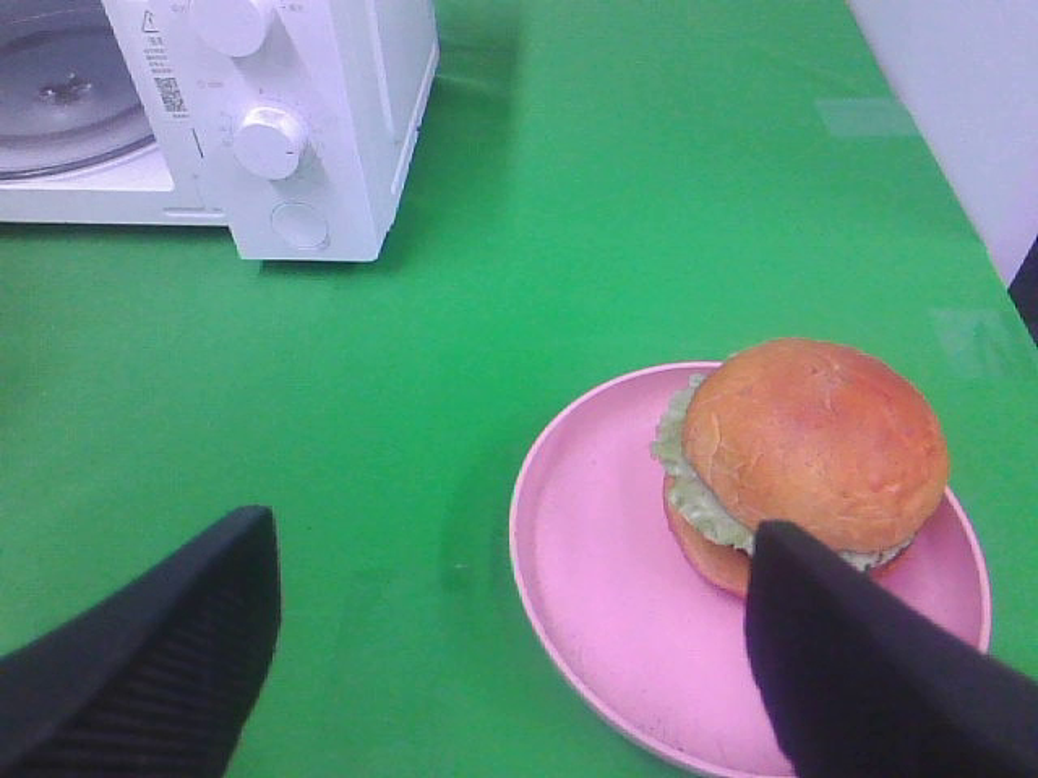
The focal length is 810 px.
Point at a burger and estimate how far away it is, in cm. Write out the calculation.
Pixel: (806, 456)
Edges: (665, 487), (941, 431)
Size in pixels = sqrt((941 - 665)**2 + (487 - 431)**2) = 282 px
Actual size ~ 11.6 cm
Distance = focal length * actual size / size in pixels = 810 * 11.6 / 282 = 33.3 cm
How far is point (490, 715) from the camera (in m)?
0.350
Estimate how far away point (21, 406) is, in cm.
47.5
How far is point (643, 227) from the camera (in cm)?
57.2
